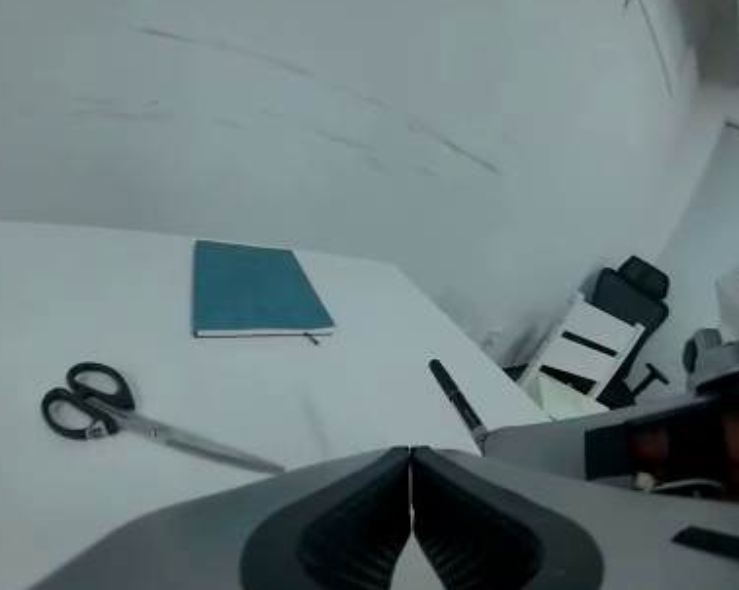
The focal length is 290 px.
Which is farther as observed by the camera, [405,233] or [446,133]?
[405,233]

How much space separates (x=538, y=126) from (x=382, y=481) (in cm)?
114.6

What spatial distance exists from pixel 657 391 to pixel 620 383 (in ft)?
1.198

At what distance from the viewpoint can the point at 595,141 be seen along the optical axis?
0.991 metres

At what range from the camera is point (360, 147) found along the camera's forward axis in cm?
67.4

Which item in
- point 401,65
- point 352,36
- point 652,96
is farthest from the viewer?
point 652,96

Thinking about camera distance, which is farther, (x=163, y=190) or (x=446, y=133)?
(x=446, y=133)

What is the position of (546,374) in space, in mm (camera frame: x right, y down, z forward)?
(635, 288, 931)

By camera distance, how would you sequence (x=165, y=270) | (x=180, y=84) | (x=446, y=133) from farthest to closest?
(x=446, y=133) → (x=180, y=84) → (x=165, y=270)

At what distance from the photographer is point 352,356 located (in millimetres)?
328

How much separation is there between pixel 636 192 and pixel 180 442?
7.490ft

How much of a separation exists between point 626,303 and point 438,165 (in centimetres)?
165.1

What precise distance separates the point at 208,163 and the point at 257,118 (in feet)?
0.443

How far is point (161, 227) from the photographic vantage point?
0.574 metres

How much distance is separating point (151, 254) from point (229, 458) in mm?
315

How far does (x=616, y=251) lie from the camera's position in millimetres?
1627

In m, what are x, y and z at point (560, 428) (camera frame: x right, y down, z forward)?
(0.079, 0.057, 0.102)

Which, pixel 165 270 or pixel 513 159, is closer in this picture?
pixel 165 270

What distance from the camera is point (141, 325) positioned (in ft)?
0.835

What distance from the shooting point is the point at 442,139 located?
74.4 cm

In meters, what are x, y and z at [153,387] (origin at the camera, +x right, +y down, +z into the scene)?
(-0.173, 0.071, 0.206)

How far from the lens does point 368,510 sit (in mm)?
73

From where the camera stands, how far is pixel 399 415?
0.271 metres
